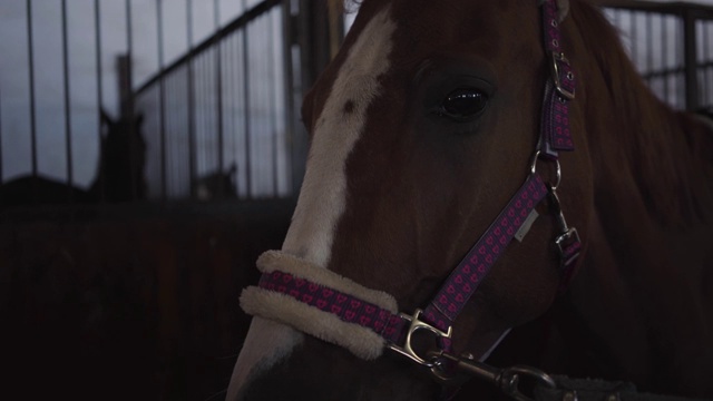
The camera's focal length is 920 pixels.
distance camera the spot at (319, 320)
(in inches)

Maybe 32.7 in.

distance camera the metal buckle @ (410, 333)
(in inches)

Maybe 34.2 in.

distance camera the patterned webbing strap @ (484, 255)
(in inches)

Maybe 35.9 in.

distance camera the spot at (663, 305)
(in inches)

Maybe 42.1 in.

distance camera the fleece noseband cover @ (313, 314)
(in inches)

Maybe 32.7 in.

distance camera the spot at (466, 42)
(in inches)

Maybe 36.8 in.

